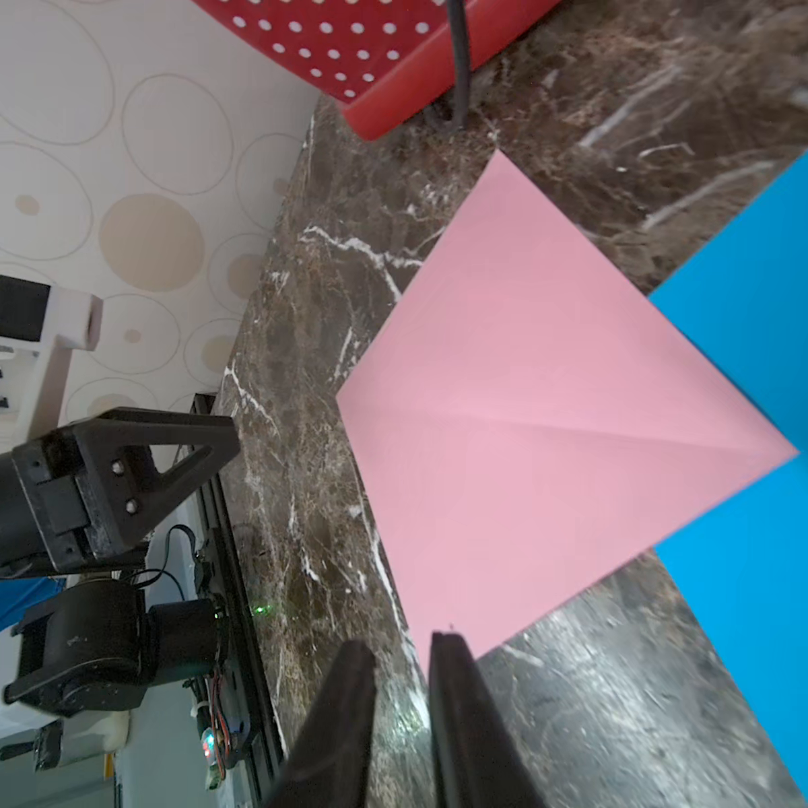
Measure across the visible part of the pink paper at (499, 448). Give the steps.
True size ~ 18.2 cm
Edge pixels: (388, 559), (647, 302)
Apparent size = sqrt((647 - 388)**2 + (559 - 302)**2) = 365 px
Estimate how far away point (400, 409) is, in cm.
27.6
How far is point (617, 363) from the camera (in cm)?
17.8
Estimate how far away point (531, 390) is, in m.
0.206
